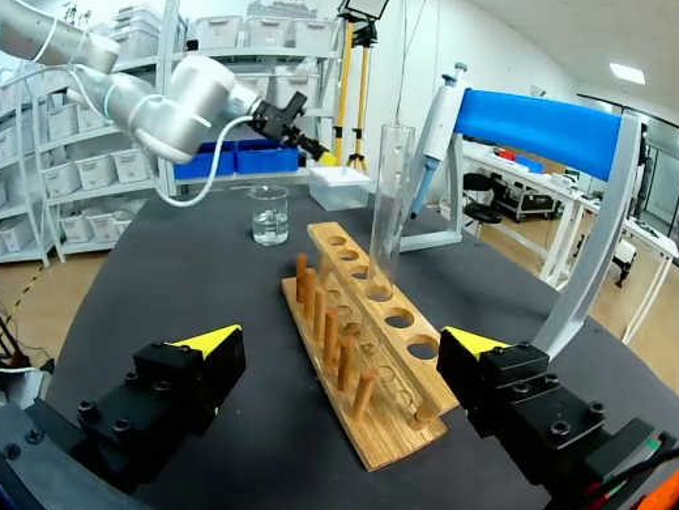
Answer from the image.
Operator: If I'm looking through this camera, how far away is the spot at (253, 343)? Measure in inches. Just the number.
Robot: 10.4
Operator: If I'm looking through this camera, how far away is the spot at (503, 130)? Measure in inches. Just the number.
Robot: 9.9
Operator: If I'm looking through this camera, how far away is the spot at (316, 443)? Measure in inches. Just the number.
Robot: 6.9
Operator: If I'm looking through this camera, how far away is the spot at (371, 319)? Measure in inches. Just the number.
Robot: 7.5
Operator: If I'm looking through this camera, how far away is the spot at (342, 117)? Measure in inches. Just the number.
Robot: 64.2
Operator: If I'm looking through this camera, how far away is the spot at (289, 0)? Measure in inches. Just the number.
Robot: 59.8
